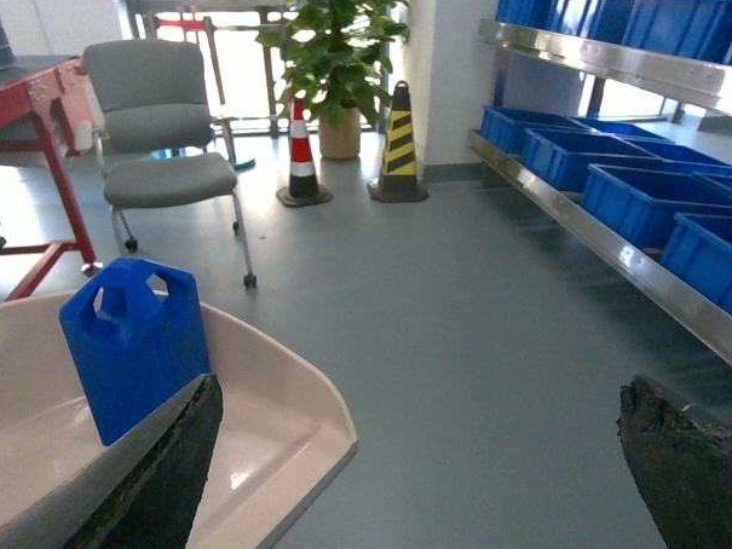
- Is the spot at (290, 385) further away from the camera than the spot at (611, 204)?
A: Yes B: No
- B: No
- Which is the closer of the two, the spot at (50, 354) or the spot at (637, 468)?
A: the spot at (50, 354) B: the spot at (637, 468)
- B: the spot at (637, 468)
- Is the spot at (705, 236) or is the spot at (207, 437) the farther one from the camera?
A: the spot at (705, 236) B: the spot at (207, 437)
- A: the spot at (705, 236)
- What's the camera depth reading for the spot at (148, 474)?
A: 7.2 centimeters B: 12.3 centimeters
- A: 7.2 centimeters
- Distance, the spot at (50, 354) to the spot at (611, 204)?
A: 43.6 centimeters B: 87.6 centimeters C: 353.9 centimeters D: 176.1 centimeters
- D: 176.1 centimeters
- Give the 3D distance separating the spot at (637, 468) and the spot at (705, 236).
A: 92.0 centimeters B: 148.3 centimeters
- B: 148.3 centimeters
